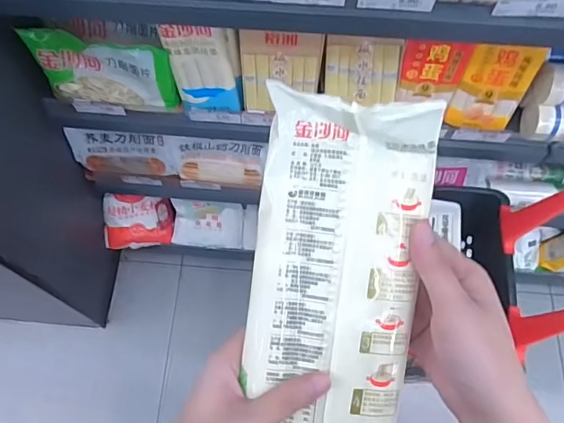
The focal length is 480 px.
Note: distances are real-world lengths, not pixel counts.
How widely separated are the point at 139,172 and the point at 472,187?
0.805m

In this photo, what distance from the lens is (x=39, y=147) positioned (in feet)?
3.429

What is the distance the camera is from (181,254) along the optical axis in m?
1.591

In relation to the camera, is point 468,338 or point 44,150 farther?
point 44,150

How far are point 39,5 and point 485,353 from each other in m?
0.911

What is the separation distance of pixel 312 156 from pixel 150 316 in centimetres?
139.2

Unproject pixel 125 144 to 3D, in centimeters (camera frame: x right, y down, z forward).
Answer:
(-37.8, -16.1, 113.3)

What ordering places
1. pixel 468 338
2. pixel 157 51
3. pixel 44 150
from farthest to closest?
pixel 44 150
pixel 157 51
pixel 468 338

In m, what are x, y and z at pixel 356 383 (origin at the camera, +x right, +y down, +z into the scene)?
(0.050, 0.116, 0.320)

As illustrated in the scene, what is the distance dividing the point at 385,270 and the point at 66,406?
4.889 ft

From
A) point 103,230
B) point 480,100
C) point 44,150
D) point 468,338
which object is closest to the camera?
point 468,338

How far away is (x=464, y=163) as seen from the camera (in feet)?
3.719

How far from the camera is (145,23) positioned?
886 millimetres

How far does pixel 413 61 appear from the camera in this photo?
0.853m

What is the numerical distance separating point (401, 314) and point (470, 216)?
2.819 feet

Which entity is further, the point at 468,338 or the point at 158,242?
the point at 158,242

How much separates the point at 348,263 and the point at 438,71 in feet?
2.182

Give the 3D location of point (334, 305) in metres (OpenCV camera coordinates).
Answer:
(0.034, 0.063, 0.318)

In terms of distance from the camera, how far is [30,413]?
1423 millimetres

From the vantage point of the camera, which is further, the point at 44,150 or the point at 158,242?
the point at 158,242

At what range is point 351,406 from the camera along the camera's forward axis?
1.055 feet

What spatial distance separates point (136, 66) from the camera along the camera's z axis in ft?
2.771

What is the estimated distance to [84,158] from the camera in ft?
3.835
